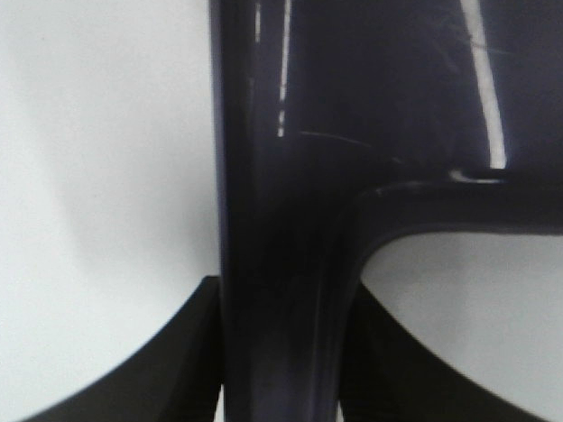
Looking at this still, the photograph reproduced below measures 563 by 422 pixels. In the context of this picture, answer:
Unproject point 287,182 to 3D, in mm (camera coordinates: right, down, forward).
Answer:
(2, -7, 117)

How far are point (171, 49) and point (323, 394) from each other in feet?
0.334

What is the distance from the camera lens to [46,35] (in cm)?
10.9

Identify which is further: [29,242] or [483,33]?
[29,242]

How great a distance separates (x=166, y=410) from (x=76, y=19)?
92 mm

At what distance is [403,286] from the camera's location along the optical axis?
125mm

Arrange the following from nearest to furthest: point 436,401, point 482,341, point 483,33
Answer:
point 436,401, point 483,33, point 482,341

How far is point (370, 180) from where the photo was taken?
4.58 inches

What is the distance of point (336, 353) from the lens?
11.6 centimetres

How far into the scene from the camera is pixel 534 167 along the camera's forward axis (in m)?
0.110

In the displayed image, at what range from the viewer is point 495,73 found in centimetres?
10.4

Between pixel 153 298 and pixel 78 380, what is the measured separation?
0.046 meters

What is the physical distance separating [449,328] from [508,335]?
16 mm

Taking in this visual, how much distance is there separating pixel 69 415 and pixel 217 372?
0.050m

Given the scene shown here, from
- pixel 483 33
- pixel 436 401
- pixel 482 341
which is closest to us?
pixel 436 401

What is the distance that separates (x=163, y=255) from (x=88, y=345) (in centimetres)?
4.5

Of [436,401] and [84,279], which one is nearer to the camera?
[436,401]

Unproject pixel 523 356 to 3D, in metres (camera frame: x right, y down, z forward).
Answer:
(0.068, 0.041, 0.129)

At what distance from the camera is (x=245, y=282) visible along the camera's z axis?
124 mm

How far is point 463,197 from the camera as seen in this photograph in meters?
0.115

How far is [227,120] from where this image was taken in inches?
4.41

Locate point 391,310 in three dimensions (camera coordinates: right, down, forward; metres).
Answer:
(0.031, 0.028, 0.129)

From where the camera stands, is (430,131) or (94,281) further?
(94,281)
